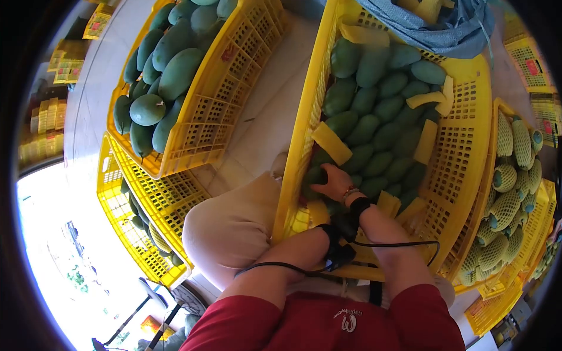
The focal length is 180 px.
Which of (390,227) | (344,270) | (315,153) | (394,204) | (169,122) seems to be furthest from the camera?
(315,153)

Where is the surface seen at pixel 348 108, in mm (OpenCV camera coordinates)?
(185, -189, 456)

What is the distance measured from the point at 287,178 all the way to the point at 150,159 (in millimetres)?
379

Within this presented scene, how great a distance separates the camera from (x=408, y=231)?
0.459 metres

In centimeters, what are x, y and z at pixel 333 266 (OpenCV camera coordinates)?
(9.7, 17.3, 30.0)

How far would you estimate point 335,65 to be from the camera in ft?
1.245

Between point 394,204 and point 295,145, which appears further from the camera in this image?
point 394,204

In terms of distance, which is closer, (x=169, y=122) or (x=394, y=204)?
(x=169, y=122)

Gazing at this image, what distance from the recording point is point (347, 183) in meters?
0.427

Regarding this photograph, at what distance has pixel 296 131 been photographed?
0.274 m

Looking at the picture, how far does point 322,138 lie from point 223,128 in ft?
1.060

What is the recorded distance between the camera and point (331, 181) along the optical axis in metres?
0.433

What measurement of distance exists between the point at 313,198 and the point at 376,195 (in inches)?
7.97

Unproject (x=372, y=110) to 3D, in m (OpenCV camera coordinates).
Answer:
(0.256, -0.187, 0.444)

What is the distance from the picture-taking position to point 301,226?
47.1cm

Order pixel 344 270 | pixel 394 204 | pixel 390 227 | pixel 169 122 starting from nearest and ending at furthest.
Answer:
pixel 390 227, pixel 344 270, pixel 169 122, pixel 394 204

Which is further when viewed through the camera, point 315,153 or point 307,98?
point 315,153

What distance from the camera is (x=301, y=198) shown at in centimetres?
58.5

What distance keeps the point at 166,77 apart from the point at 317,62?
1.024ft

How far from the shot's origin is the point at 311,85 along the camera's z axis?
9.96 inches

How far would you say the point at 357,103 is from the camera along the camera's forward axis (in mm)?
443

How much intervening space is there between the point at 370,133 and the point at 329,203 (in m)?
0.242

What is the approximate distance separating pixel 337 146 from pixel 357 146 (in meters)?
0.073
